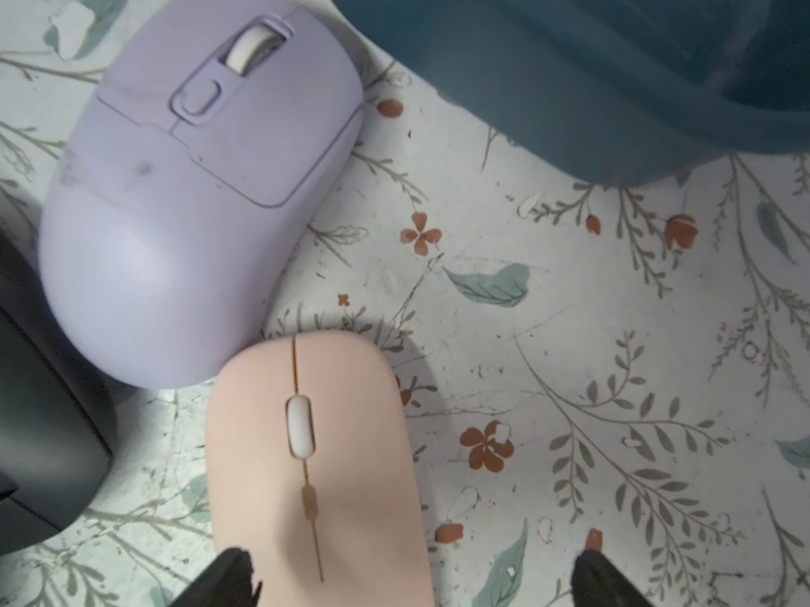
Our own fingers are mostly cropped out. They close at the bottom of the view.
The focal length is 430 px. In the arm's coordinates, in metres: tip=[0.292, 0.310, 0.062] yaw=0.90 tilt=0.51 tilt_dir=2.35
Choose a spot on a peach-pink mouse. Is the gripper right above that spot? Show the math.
Peach-pink mouse: pixel (323, 502)
Spot straight below the gripper: (408, 525)
Error right in the image ≈ -0.024 m
Error up in the image ≈ 0.008 m
Image right, in the arm's axes = (cos(yaw), sin(yaw)) = (cos(0.90), sin(0.90)) = (0.622, 0.783)
Image up, in the arm's axes = (-sin(yaw), cos(yaw)) = (-0.783, 0.622)
Move = error right × image right + error up × image up = -0.024 × (0.622, 0.783) + 0.008 × (-0.783, 0.622) = (-0.021, -0.014) m
Target = tip + move = (0.292, 0.310) + (-0.021, -0.014) = (0.271, 0.296) m
Length of the move = √((-0.021)² + (-0.014)²) = 0.025 m
Lined up (within 0.02 m)? 0.025 ≥ 0.02, so no
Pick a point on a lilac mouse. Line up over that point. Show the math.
Lilac mouse: pixel (204, 226)
Spot straight below the gripper: (408, 525)
Error right in the image ≈ -0.050 m
Error up in the image ≈ 0.075 m
Image right, in the arm's axes = (cos(yaw), sin(yaw)) = (cos(0.90), sin(0.90)) = (0.622, 0.783)
Image up, in the arm's axes = (-sin(yaw), cos(yaw)) = (-0.783, 0.622)
Move = error right × image right + error up × image up = -0.050 × (0.622, 0.783) + 0.075 × (-0.783, 0.622) = (-0.090, 0.007) m
Target = tip + move = (0.292, 0.310) + (-0.090, 0.007) = (0.202, 0.317) m
Length of the move = √((-0.090)² + 0.007²) = 0.090 m
Already lined up (within 0.02 m)? 0.090 ≥ 0.02, so no
